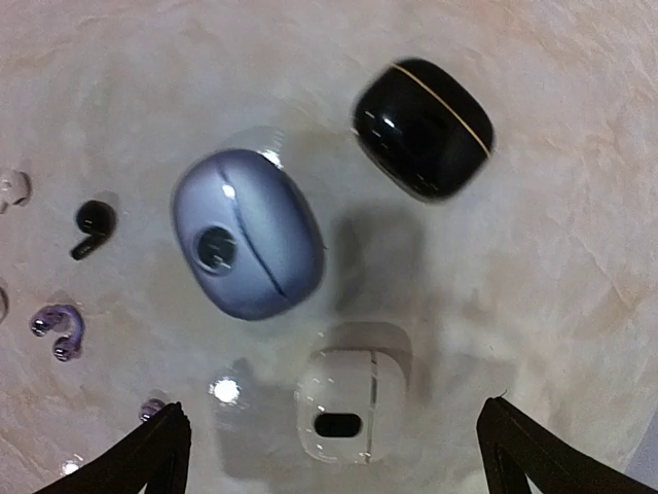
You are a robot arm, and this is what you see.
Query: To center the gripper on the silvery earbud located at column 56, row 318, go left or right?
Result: Left
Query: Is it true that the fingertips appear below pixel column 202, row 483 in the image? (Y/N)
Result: N
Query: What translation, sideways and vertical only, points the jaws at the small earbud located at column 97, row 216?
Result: Left 0.101 meters, then up 0.045 meters
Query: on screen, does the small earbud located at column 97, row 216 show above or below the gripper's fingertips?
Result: Above
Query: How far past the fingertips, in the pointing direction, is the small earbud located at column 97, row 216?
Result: 0.059 meters
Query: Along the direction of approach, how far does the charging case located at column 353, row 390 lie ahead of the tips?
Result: 0.029 meters
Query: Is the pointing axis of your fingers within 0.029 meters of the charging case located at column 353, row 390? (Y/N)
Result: Y
